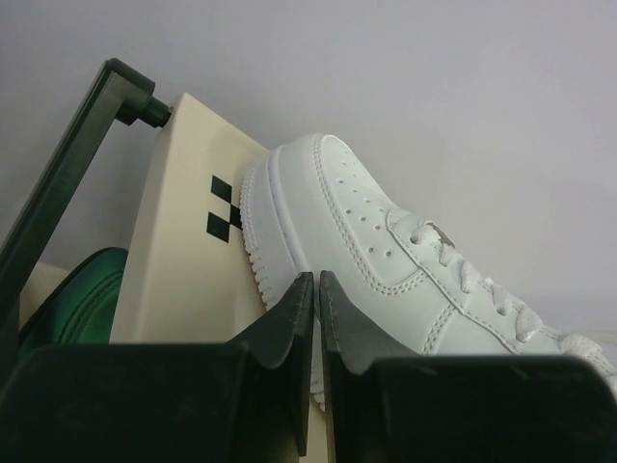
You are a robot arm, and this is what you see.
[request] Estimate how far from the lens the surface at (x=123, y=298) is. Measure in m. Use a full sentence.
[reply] The camera sees the surface at (x=123, y=298) at a depth of 0.13 m.
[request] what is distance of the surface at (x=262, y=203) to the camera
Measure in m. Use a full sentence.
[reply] The distance from the camera to the surface at (x=262, y=203) comes out to 0.18 m.
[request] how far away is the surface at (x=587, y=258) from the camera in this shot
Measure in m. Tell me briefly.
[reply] The depth at the surface at (x=587, y=258) is 0.42 m.
